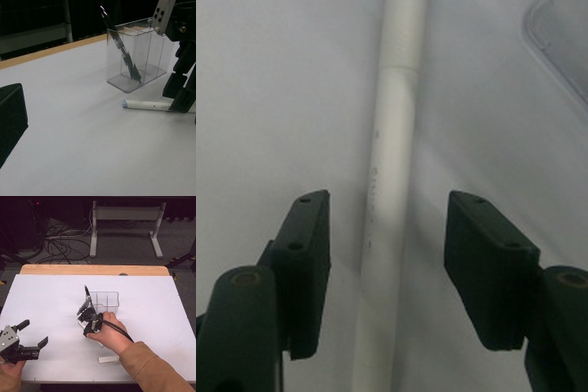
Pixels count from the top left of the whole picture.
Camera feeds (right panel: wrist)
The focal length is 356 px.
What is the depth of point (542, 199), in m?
0.119
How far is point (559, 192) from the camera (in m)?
0.119
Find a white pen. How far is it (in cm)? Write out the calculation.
Position in the image: (391, 139)
Edge pixels: (368, 193), (408, 197)
Span in the image = sqrt((408 - 368)^2 + (197 - 193)^2) = 40 px
Physical span: about 1.2 cm
Distance from the camera = focal length * physical span / span in the image = 356 * 1.2 / 40 = 10.7 cm
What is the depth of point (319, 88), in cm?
11.8
